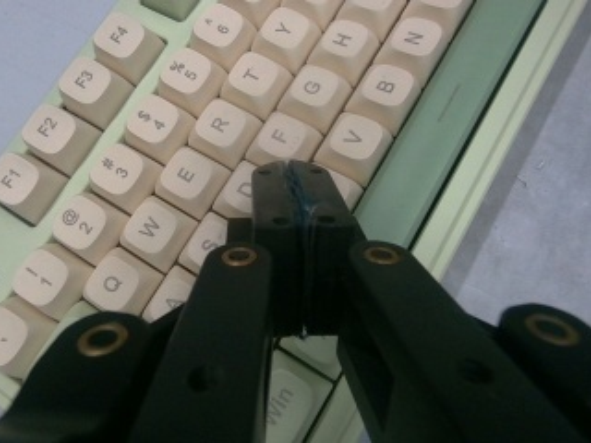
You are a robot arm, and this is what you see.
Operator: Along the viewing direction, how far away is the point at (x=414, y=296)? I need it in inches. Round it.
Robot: 3 in.
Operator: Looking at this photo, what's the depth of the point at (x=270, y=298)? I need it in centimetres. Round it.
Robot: It's roughly 7 cm from the lens.
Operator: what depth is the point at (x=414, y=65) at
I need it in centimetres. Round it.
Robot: Roughly 12 cm from the viewpoint.
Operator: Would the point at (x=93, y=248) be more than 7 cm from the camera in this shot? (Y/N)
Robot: Y
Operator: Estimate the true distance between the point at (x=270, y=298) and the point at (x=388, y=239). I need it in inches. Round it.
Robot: Approximately 2 in.
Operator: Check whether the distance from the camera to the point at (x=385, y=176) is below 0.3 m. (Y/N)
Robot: Y
